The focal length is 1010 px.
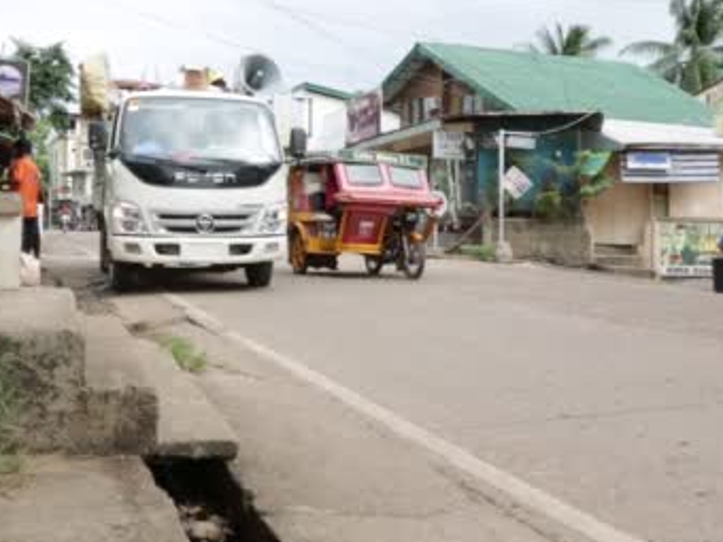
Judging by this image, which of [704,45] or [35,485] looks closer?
[35,485]

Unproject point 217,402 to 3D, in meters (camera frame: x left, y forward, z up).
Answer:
(0.78, 5.57, -0.72)

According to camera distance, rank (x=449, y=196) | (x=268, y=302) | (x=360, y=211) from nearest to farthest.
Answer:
(x=268, y=302), (x=360, y=211), (x=449, y=196)

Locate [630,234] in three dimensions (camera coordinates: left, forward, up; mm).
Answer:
(-7482, 28053, 1007)

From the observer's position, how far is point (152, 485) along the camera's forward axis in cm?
346

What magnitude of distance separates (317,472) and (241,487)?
0.41 metres

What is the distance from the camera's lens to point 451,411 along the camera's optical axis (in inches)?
217

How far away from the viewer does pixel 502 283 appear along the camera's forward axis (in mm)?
15138

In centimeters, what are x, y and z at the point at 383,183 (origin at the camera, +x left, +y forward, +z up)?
(-35, 1582, 136)

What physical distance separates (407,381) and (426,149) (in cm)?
2726

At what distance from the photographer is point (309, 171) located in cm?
1602

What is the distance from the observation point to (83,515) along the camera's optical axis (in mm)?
3060

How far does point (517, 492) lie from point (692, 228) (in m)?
16.7

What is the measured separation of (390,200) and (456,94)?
1657 centimetres

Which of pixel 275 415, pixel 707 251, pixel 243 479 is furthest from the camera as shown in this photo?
pixel 707 251

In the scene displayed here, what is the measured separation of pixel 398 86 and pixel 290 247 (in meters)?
19.2

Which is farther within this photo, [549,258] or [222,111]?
[549,258]

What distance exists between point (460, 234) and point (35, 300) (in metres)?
23.9

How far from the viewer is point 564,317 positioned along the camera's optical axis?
9.96 m

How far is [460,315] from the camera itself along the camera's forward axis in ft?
32.9

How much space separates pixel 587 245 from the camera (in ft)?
79.1

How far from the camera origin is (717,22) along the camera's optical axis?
3914cm

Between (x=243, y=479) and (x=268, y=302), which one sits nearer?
(x=243, y=479)
